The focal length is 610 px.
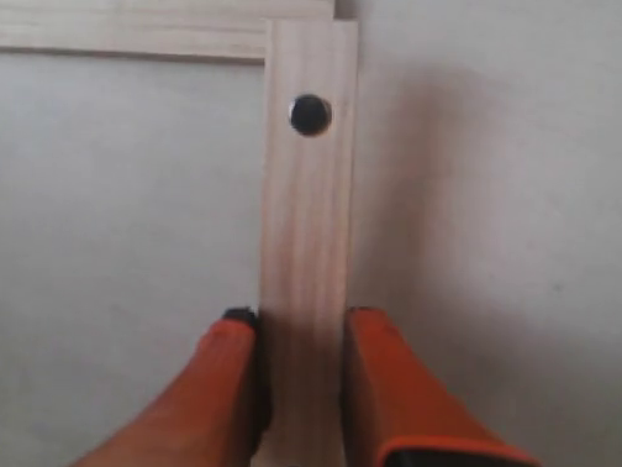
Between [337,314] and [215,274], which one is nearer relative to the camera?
[337,314]

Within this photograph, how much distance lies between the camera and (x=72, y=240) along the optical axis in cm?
15.3

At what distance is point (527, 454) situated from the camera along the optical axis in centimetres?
14.4

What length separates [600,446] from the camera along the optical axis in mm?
142

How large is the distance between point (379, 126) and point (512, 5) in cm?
4.0

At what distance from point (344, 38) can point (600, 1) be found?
2.66 inches

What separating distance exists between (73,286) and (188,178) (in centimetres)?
4.0

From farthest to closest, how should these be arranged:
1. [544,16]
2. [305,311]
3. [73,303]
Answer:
[73,303], [544,16], [305,311]

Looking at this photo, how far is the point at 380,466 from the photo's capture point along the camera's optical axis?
70mm

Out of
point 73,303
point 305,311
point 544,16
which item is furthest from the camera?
point 73,303

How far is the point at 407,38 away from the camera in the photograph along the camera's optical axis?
0.139 meters

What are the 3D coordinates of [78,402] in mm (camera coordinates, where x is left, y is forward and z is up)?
(59, 158, -42)

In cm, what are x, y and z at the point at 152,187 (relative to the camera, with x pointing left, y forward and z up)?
(3.9, 14.9, 1.1)

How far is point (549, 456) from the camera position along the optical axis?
14.4 cm

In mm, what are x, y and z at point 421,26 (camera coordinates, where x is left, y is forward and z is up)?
(-25, 138, 48)

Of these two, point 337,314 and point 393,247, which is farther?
point 393,247

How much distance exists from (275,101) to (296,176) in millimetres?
13

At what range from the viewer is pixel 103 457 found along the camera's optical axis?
0.067 m

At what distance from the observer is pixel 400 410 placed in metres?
0.079

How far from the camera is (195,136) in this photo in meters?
0.147

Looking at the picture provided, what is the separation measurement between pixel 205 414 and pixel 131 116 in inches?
3.66

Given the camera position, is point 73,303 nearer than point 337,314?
No
